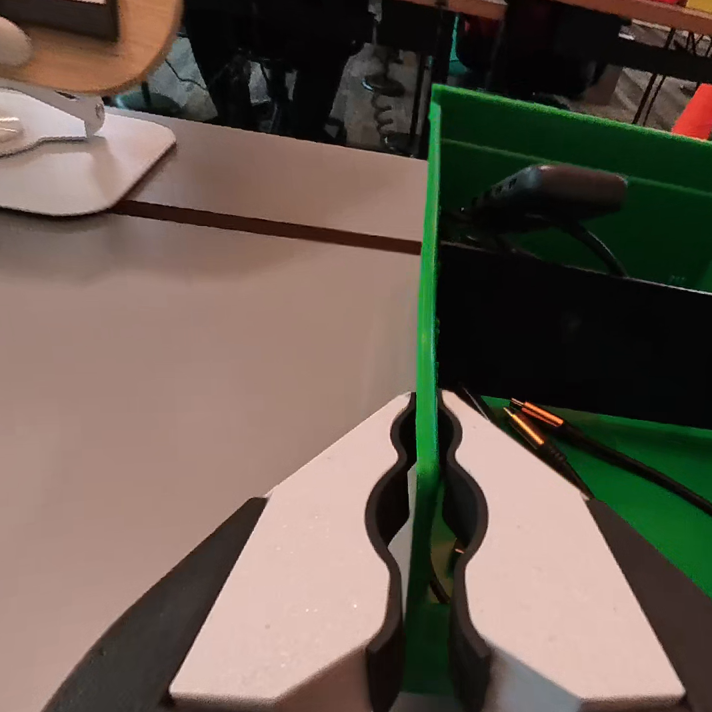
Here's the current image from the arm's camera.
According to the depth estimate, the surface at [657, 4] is 137.2cm from the camera.
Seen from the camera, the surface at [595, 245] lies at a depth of 27.8cm.
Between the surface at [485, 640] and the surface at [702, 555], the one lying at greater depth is the surface at [702, 555].
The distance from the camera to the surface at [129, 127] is 47.9cm.
